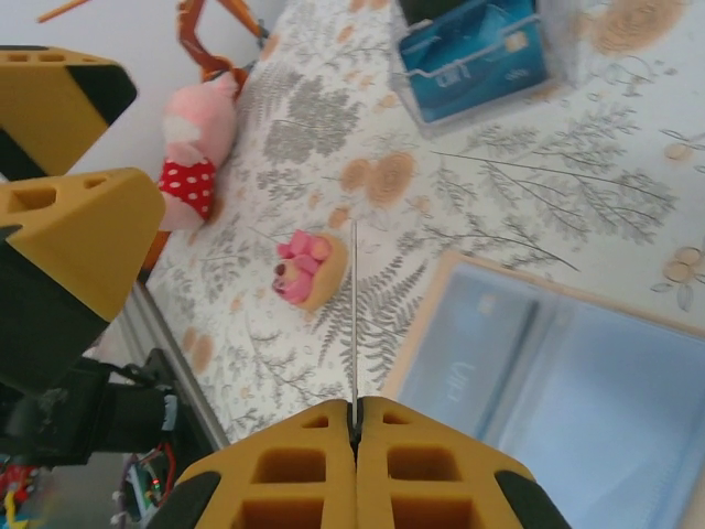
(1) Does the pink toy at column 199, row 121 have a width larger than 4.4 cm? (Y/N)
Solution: Y.
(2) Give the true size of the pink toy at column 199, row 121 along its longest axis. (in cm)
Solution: Approx. 18 cm.
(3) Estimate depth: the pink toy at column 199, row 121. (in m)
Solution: Approx. 0.50 m.
